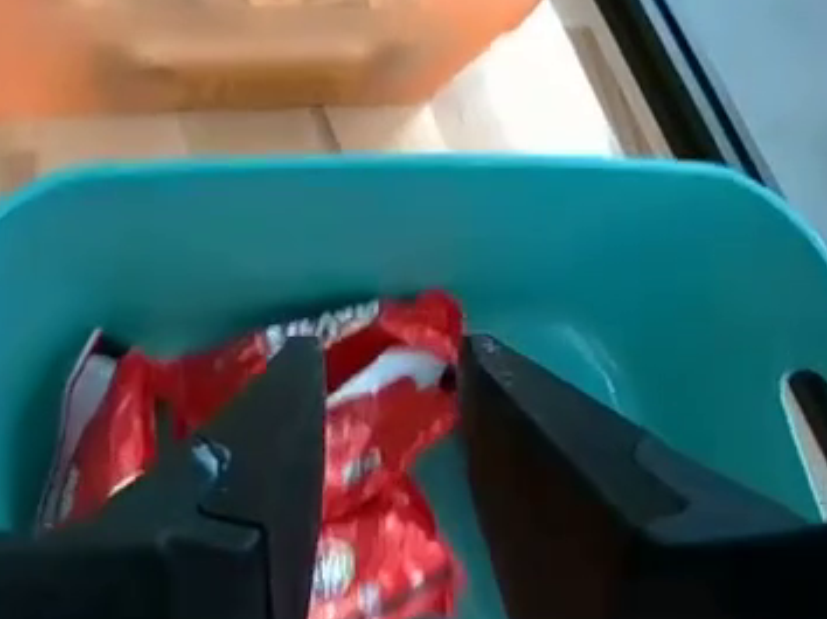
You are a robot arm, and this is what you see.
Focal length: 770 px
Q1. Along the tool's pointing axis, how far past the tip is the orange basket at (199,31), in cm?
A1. 11.0 centimetres more.

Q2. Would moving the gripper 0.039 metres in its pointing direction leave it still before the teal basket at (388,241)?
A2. Yes

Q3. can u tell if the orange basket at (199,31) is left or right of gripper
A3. Confirmed: left.

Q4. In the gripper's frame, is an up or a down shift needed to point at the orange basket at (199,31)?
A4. Move up.

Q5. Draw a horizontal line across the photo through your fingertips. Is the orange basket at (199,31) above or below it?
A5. The orange basket at (199,31) appears above the fingertips in the photo.

